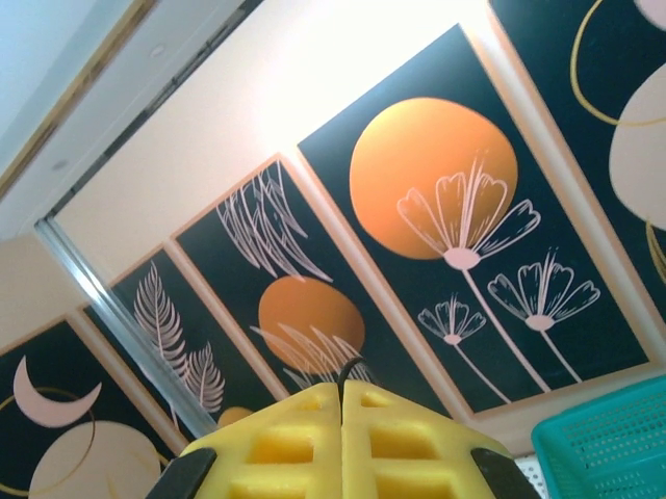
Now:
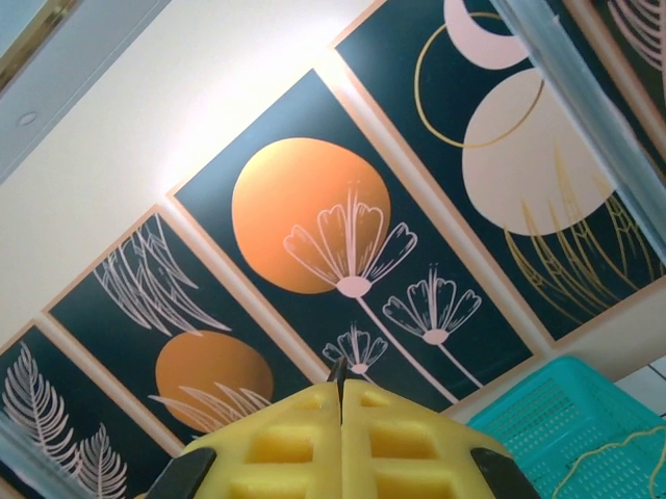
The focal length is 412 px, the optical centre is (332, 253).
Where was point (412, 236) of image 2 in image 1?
[535, 215]
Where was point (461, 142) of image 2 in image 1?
[616, 119]
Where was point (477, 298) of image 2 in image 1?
[595, 291]
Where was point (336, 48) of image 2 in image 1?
[489, 0]
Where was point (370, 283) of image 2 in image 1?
[480, 257]
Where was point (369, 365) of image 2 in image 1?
[463, 338]
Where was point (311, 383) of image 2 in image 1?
[401, 343]
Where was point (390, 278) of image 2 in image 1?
[502, 255]
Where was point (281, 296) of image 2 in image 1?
[386, 257]
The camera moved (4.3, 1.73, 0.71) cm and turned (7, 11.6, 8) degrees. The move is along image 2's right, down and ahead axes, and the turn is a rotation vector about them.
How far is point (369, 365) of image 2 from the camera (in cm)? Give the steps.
Same point in image 1: (463, 338)
Lens distortion: small
Corrected for the turn = (463, 338) rotated by (-7, -11.6, -8) degrees = (392, 374)
Parallax in x = 392 - 369 = 23 px
Pixels from centre = 392 - 332 = 60 px
Depth = (focal length * move right - pixels from centre * move ahead) / parallax = (412 * 4.3 - 60 * 0.71) / 23 = (1771.6 - 42.6) / 23 = 1729 / 23 = 75.2 cm
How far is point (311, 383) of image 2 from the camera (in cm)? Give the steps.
Same point in image 1: (401, 343)
Lens distortion: small
Corrected for the turn = (401, 343) rotated by (-7, -11.6, -8) degrees = (334, 391)
Parallax in x = 334 - 311 = 23 px
Pixels from centre = 334 - 332 = 2 px
Depth = (focal length * move right - pixels from centre * move ahead) / parallax = (412 * 4.3 - 2 * 0.71) / 23 = (1771.6 - 1.42) / 23 = 1770.18 / 23 = 77.0 cm
